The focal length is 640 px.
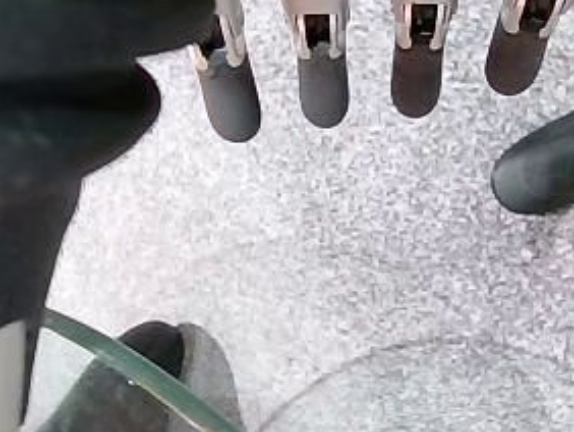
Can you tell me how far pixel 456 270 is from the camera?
23.16 inches

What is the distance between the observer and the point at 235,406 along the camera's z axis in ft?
2.33

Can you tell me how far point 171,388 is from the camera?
24.0cm

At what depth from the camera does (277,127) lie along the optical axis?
0.64 metres

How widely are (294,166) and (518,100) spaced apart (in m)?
0.22

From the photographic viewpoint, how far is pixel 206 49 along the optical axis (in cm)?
13.9

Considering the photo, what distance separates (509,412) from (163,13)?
60.7cm

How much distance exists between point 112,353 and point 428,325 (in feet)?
1.37

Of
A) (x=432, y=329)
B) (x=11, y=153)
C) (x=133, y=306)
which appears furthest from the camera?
(x=133, y=306)

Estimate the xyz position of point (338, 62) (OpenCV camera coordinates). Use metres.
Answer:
(0.013, -0.038, 0.160)

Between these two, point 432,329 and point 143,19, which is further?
point 432,329

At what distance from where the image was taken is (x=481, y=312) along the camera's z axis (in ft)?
1.92

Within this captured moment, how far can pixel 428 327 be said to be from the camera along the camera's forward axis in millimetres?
606

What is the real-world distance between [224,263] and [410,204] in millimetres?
211

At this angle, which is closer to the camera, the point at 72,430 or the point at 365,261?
the point at 72,430

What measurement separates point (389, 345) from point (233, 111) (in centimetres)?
51.0

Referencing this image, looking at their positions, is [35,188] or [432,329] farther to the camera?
[432,329]

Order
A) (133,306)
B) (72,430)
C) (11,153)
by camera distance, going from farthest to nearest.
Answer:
1. (133,306)
2. (72,430)
3. (11,153)

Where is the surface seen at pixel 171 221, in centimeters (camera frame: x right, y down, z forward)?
(-12.1, 0.7, 70.9)

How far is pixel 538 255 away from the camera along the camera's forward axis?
0.56m

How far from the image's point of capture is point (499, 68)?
16.5cm

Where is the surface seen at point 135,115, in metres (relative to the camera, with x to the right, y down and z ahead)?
(-0.014, -0.010, 0.065)

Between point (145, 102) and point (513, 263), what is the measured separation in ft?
1.81
